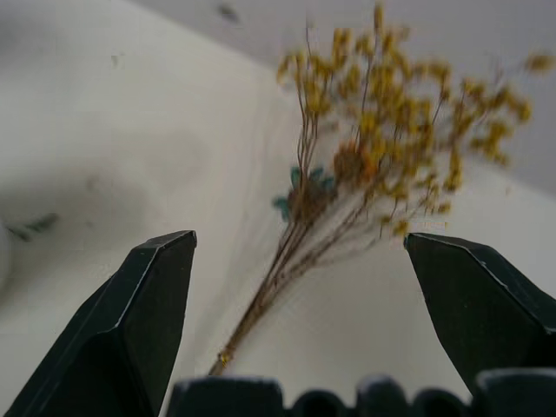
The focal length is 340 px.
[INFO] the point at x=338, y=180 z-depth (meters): 0.294
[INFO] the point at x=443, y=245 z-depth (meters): 0.084
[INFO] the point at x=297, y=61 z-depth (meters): 0.332
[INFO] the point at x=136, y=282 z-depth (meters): 0.066
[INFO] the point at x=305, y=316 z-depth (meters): 0.242
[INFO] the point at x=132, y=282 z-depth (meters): 0.066
